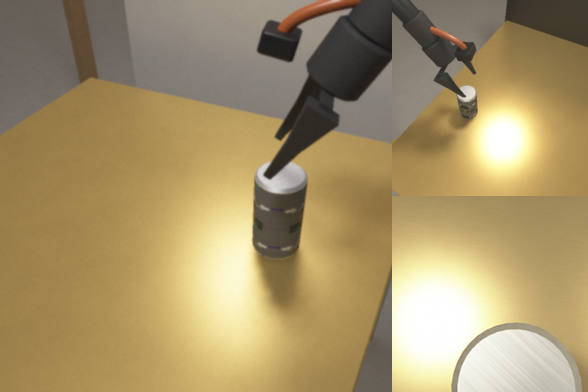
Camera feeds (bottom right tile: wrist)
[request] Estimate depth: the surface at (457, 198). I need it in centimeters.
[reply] Around 30.6 centimeters.
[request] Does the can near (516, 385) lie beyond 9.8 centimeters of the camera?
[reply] Yes.
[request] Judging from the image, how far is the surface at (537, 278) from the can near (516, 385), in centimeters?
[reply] Around 15.1 centimeters.
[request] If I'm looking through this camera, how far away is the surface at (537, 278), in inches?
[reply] Around 11.1 inches.
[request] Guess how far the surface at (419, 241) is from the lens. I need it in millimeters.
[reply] Around 299 millimeters.
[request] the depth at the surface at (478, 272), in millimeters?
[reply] Around 288 millimeters.
